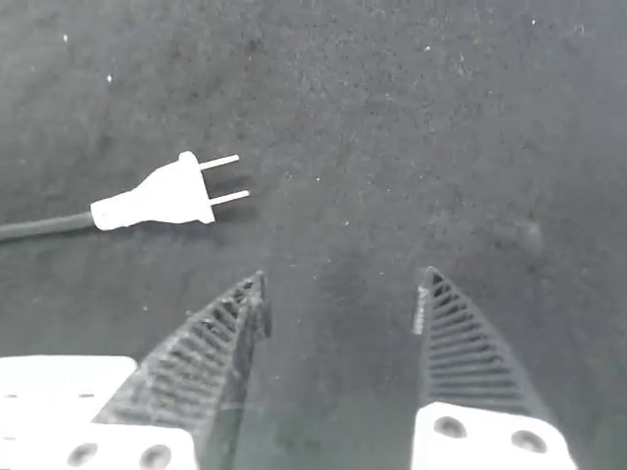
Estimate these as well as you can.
Say which is more distant from the camera: the spot at pixel (446,292) or the spot at pixel (166,18). Answer in a sentence.
Ranking the spot at pixel (446,292) and the spot at pixel (166,18) by depth, the farther comes out as the spot at pixel (166,18).

What is the depth value of the loose plug located at (162,195)? Answer in a sentence.
The photo places the loose plug located at (162,195) at a depth of 156 mm.

what is distance of the spot at pixel (46,177) to the camera
Answer in a sentence.
The estimated depth of the spot at pixel (46,177) from the camera is 158 mm.

How much farther into the scene does the spot at pixel (361,190) lie than the spot at pixel (444,380)? Answer in a sentence.
How much farther the spot at pixel (361,190) is than the spot at pixel (444,380) from the camera: 73 mm.

Work out how far the spot at pixel (612,301) is from the camera's viewpoint. Answer in a sentence.
The distance from the camera to the spot at pixel (612,301) is 161 mm.

